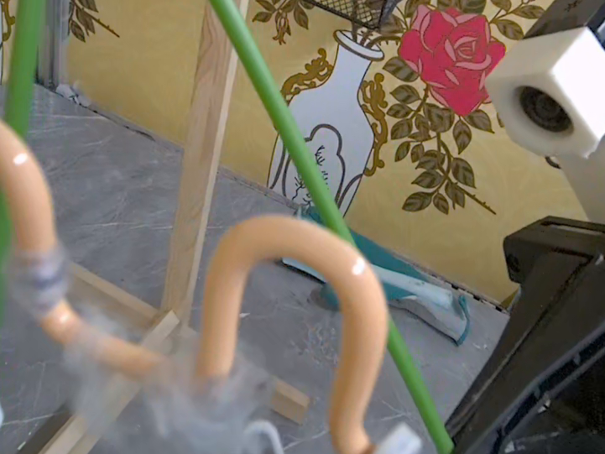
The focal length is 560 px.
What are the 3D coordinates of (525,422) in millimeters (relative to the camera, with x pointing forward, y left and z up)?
(170, -68, -54)

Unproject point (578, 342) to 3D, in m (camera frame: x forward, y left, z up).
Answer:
(0.167, -0.083, -0.032)

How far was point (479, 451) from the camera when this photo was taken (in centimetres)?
16.6

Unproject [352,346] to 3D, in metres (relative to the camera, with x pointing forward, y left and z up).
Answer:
(0.073, -0.007, -0.014)

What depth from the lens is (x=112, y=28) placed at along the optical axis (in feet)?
2.539

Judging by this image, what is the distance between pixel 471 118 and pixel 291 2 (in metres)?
0.255

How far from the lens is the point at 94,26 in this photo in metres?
0.783

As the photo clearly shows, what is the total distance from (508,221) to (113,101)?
57.7 centimetres

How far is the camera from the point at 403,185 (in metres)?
0.728

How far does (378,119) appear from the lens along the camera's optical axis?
2.288ft

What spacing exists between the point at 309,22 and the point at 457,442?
58.4 centimetres

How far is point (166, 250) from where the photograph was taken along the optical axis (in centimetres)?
61.1

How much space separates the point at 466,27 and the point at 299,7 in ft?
0.658

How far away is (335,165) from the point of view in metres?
0.750

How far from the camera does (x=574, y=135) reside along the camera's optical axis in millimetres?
161

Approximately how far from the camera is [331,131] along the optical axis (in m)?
0.729
